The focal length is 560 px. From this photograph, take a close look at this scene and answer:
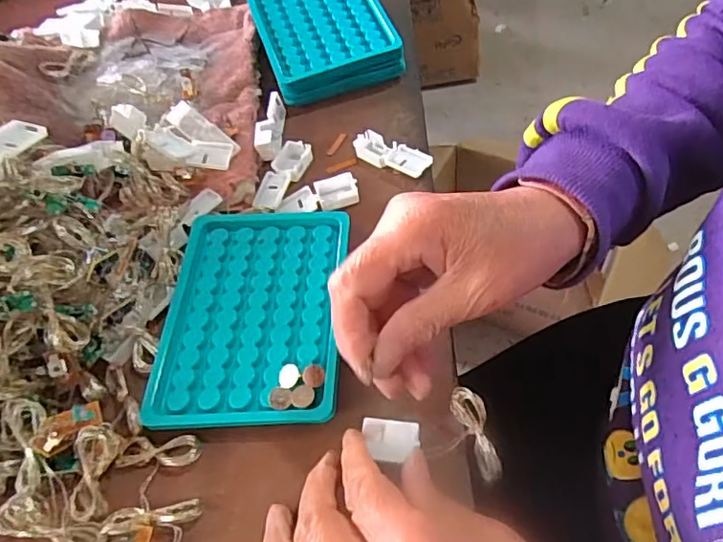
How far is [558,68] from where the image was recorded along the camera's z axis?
156.7 centimetres

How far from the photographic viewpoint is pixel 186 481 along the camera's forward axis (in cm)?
28.3

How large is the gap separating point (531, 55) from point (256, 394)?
5.210 ft

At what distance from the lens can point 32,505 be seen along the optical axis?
0.270m

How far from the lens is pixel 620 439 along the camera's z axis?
0.969 feet

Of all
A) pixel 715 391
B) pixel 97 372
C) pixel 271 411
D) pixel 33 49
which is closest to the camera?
pixel 715 391

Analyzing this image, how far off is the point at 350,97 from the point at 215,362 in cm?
23.1

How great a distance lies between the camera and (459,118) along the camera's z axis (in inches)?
59.25

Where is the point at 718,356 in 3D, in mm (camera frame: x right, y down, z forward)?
(146, 35, 214)

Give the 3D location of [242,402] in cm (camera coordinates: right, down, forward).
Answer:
(-5.8, 6.6, 29.0)

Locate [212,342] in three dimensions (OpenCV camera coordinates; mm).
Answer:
(-78, 38, 314)

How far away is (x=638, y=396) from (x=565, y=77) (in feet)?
4.859

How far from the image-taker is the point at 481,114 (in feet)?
4.916

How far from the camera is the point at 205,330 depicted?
1.047 ft

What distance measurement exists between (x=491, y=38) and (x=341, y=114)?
140.8cm

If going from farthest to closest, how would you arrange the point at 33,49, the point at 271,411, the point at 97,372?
the point at 33,49, the point at 97,372, the point at 271,411

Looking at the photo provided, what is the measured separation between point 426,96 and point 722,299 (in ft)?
4.570

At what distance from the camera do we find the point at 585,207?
23.8 centimetres

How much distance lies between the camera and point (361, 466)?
234mm

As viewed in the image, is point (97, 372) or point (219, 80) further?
point (219, 80)

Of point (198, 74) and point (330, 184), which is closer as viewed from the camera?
point (330, 184)

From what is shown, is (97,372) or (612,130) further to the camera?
(97,372)

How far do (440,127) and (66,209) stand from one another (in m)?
1.290
